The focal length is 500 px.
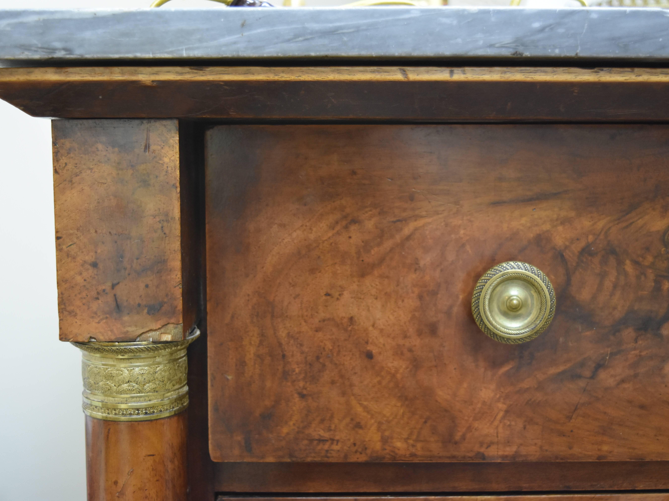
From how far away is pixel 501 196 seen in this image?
0.35 m

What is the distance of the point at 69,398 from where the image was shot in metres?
0.79

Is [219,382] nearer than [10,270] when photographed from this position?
Yes

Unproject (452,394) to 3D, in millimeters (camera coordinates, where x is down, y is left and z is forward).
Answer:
(101, -83, 355)

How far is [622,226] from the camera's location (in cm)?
35

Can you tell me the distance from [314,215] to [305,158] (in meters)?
0.04

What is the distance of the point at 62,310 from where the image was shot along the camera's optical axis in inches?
12.1

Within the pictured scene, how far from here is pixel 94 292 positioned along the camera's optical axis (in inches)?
12.1

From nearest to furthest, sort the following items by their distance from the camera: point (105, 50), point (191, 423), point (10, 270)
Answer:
point (105, 50)
point (191, 423)
point (10, 270)

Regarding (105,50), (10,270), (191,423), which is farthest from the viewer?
(10,270)

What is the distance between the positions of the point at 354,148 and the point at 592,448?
271 mm

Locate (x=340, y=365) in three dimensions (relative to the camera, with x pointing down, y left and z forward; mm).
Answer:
(80, -4, 349)

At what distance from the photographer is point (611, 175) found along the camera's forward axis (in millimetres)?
351

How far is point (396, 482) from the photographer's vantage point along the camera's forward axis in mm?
395

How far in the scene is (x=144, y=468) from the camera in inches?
12.8

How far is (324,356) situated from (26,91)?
0.25 metres

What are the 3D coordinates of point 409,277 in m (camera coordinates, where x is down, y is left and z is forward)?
(0.02, -0.05, 0.35)

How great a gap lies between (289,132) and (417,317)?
0.16 metres

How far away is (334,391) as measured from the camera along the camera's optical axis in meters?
0.35

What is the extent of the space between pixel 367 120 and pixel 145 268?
171 millimetres

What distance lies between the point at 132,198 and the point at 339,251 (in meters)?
0.14

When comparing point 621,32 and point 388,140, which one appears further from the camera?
point 388,140

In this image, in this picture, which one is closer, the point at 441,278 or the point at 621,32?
the point at 621,32
